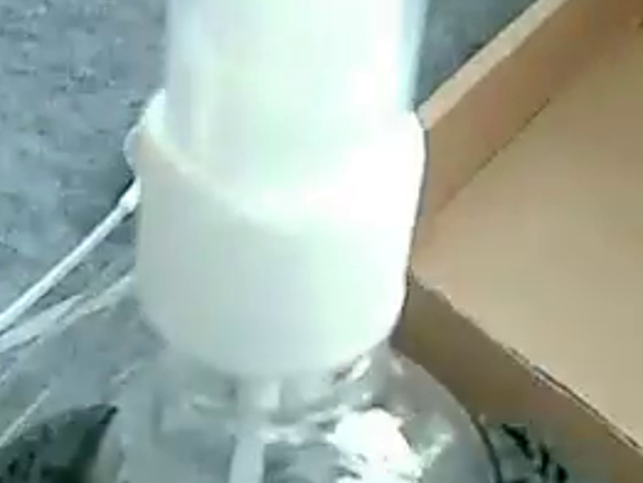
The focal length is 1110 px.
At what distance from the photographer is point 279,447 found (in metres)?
0.11

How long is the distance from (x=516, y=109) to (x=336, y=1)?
0.697ft

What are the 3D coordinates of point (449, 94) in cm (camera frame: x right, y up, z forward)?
(2.9, 3.3, 24.9)

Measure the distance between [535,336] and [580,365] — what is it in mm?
12

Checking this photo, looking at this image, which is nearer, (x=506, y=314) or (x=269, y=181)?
(x=269, y=181)

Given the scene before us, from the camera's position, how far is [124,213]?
0.28 metres

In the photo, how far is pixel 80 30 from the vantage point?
0.31 metres

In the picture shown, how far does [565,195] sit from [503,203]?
0.02 meters

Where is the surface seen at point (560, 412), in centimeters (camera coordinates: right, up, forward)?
(4.7, -3.4, 21.8)

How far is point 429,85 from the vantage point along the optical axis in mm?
310

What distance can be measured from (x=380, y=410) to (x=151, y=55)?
21.8 centimetres

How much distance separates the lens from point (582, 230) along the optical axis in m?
0.28

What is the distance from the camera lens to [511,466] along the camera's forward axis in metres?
0.11

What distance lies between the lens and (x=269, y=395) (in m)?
0.10

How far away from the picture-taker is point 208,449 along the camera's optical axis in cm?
10.7

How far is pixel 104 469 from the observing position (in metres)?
0.11

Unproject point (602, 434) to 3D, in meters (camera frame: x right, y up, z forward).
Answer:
(0.054, -0.037, 0.213)

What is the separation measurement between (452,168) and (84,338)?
0.315ft

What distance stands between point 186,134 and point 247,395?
26mm

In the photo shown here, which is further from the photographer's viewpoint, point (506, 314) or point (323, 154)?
point (506, 314)
